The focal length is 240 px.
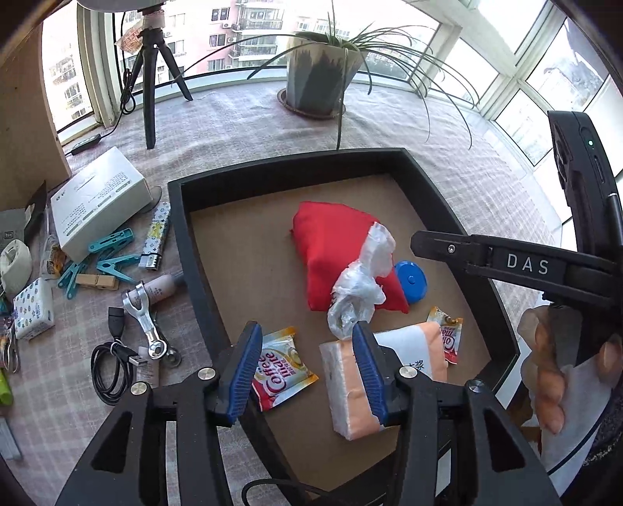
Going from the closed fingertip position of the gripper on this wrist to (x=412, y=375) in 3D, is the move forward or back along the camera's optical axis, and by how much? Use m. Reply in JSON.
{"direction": "back", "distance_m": 0.059}

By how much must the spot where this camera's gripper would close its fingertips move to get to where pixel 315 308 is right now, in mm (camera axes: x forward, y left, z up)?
(50, -6, 0)

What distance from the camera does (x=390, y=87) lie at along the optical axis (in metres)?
0.568

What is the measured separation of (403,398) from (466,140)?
0.796m

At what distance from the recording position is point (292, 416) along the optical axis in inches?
7.04

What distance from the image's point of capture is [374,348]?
0.295ft

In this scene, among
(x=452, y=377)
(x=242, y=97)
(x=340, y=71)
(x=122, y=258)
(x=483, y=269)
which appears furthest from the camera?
(x=242, y=97)

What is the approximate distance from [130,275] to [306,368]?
0.196m

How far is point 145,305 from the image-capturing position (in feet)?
0.547

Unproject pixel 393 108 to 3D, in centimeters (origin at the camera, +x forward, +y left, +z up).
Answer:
(48.3, -21.5, 38.8)

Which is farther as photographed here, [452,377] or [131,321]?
[452,377]

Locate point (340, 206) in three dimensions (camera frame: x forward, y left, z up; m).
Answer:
(0.244, -0.035, 0.059)

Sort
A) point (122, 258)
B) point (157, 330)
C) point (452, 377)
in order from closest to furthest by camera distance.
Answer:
point (157, 330) → point (122, 258) → point (452, 377)

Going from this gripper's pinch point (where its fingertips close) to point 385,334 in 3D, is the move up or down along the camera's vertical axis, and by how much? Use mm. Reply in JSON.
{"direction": "down", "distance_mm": 24}

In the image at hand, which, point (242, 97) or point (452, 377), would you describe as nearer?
point (452, 377)

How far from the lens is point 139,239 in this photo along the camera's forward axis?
0.699ft

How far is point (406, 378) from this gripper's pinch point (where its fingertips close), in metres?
0.069

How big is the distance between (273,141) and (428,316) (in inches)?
12.46

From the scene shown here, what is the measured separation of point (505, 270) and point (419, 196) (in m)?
0.256

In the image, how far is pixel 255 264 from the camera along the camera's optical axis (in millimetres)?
231

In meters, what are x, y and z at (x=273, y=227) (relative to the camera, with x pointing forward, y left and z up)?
(0.253, 0.037, 0.037)

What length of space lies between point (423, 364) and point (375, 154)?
26.3cm

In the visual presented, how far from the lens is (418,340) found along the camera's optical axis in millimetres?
182

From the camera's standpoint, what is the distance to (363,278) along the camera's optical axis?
16.9cm

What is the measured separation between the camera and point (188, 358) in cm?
18.1

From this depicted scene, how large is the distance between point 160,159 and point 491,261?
36.5 centimetres

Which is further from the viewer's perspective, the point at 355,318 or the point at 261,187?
the point at 261,187
